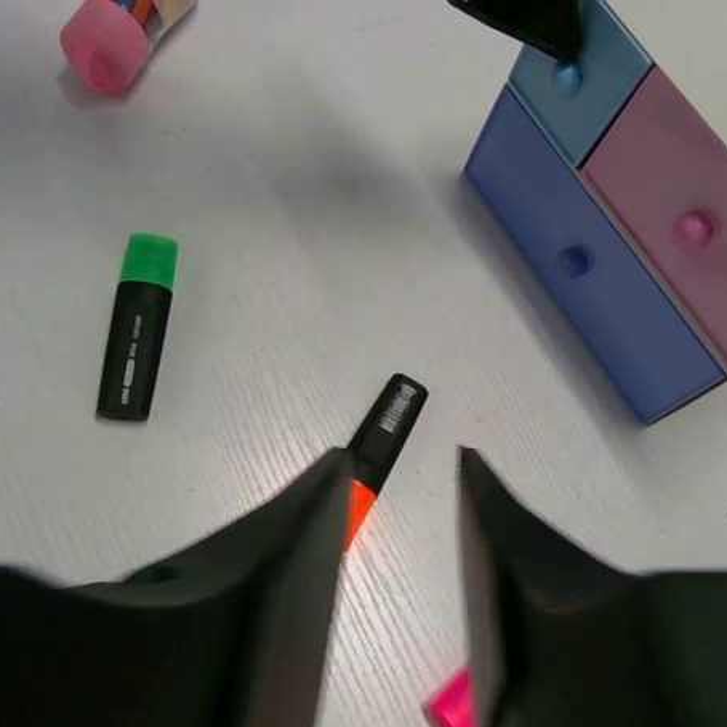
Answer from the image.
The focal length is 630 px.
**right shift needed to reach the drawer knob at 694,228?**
Yep.

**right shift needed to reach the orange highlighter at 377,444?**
Nope.

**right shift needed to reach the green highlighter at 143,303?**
Nope.

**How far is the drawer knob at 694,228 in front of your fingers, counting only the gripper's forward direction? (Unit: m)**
Approx. 0.190 m.

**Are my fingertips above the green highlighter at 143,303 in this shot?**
Nope.

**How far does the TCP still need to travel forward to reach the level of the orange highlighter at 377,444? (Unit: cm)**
Around 10.8 cm forward.

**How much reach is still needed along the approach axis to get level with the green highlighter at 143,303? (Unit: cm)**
The green highlighter at 143,303: 15.9 cm.

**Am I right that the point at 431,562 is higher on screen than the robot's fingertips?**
Nope.

